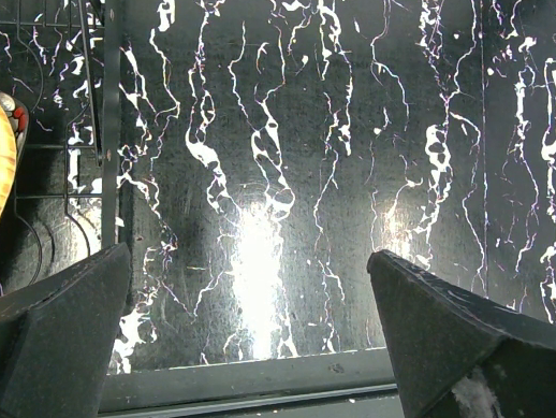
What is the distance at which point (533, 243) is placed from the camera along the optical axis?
0.424 m

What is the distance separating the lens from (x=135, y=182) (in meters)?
0.328

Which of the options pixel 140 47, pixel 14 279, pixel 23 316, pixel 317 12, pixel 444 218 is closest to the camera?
pixel 23 316

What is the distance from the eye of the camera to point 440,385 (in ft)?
0.326

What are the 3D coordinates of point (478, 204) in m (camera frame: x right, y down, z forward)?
(0.191, -0.004, 0.408)

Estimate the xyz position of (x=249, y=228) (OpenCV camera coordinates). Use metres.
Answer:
(-0.024, 0.016, 0.352)

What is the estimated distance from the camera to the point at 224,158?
346 mm

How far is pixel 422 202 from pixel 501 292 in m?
0.123

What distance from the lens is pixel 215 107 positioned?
0.344 m

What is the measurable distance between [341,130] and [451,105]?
115 millimetres

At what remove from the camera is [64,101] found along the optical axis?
12.35 inches

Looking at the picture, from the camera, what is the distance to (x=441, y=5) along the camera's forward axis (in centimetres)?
39.9

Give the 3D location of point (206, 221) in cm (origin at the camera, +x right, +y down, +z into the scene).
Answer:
(-5.9, 1.1, 34.3)

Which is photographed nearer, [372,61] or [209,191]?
[209,191]

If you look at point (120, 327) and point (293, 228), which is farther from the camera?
point (293, 228)

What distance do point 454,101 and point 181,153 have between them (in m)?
0.260

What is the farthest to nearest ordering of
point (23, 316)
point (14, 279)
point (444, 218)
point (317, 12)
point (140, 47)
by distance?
point (444, 218)
point (317, 12)
point (140, 47)
point (14, 279)
point (23, 316)

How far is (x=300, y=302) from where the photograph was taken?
36.3cm

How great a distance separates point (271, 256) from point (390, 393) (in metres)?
0.170

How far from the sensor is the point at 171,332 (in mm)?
335

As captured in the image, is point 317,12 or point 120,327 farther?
point 317,12

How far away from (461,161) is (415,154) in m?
0.048

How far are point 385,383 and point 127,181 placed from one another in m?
0.291
